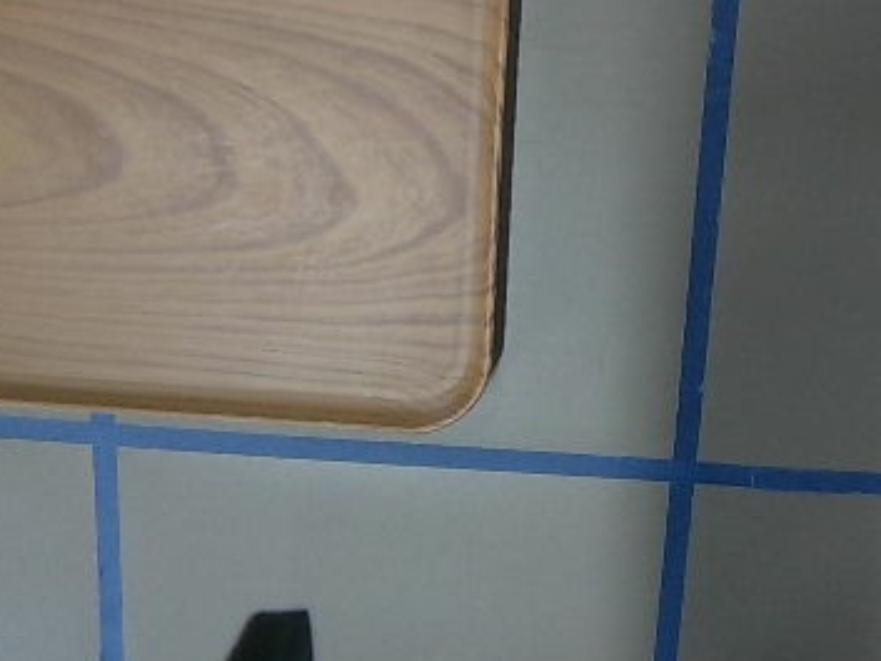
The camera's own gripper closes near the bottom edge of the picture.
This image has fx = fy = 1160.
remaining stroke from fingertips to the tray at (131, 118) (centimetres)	30.0
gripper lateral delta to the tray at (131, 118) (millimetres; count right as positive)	-185
